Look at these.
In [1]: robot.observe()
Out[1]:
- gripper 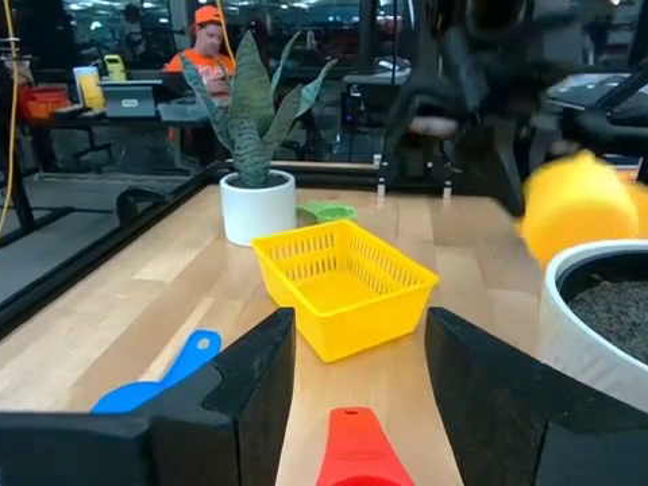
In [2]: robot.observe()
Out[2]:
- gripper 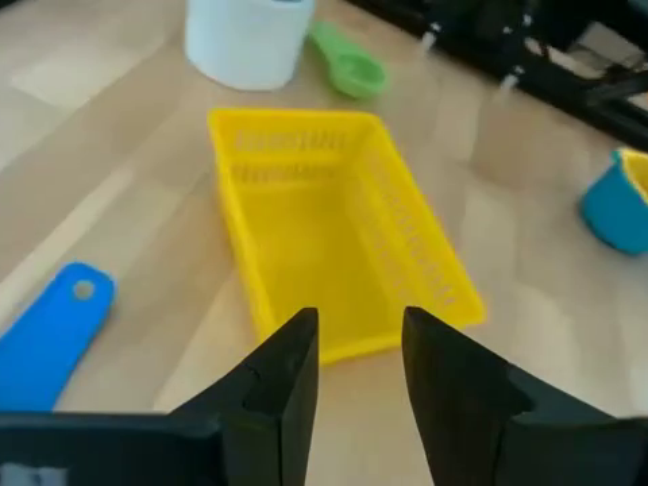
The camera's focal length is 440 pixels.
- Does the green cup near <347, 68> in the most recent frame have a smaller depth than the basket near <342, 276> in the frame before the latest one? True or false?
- true
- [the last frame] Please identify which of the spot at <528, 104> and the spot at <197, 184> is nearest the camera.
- the spot at <197, 184>
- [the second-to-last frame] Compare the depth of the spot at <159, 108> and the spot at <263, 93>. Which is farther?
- the spot at <159, 108>
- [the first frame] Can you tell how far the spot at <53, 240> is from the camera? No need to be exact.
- about 2.7 metres
